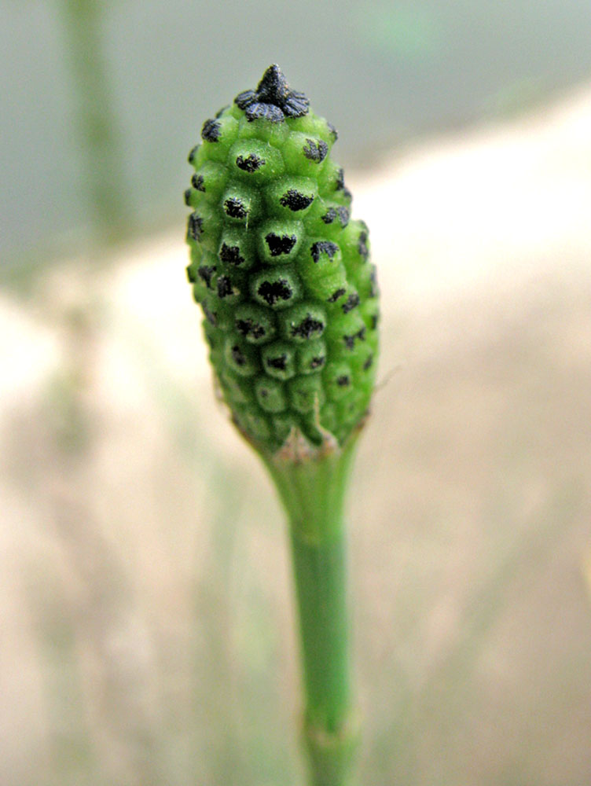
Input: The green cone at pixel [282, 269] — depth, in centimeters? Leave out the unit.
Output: 5.3
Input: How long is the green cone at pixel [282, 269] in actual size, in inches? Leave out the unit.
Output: 0.6
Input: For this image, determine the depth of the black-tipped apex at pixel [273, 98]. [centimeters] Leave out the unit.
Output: 5.2
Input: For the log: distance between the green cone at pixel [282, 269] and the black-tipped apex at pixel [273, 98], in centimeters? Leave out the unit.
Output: 0.7
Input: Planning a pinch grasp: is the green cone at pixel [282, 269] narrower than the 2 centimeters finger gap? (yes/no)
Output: yes
